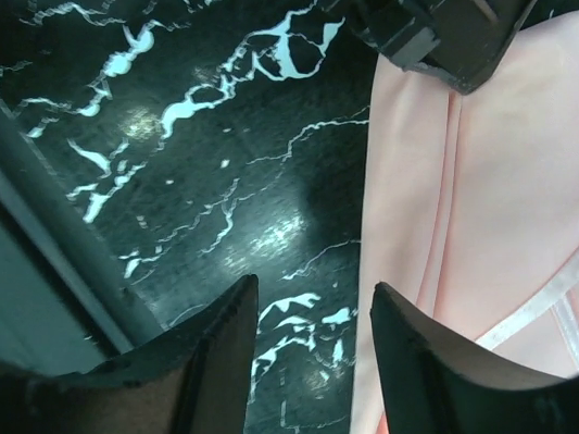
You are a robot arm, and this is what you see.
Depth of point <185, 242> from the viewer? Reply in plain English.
Its depth is about 22 centimeters.
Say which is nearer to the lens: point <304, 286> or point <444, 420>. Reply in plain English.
Should be point <444, 420>.
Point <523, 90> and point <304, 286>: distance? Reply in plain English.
Somewhere around 13 centimeters.
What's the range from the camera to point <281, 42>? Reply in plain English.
Its depth is about 18 centimeters.
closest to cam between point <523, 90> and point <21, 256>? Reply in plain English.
Point <523, 90> is nearer.
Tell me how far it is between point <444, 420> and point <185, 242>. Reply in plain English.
Roughly 17 centimeters.
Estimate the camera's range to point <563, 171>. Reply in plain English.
17 centimeters from the camera.
